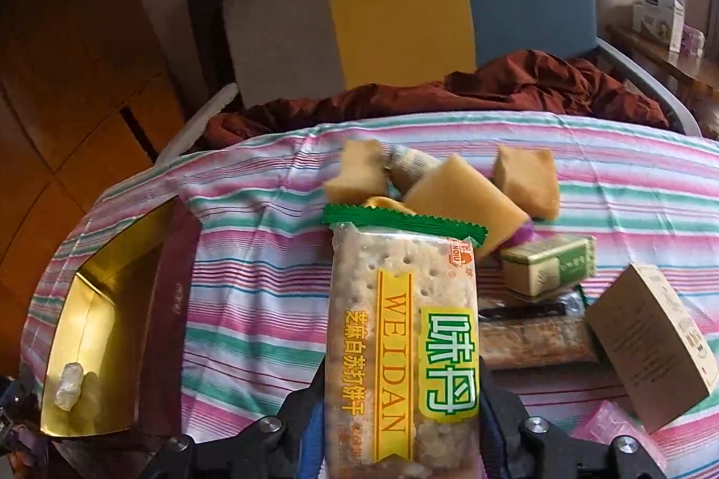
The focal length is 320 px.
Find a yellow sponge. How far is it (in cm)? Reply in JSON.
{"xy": [456, 193], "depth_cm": 21.8}
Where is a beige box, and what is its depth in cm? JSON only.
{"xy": [664, 361], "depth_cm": 14.1}
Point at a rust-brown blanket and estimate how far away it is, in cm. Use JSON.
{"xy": [522, 80], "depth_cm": 46.4}
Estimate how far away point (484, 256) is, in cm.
24.4
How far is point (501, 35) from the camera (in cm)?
66.8
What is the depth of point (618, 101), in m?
0.434
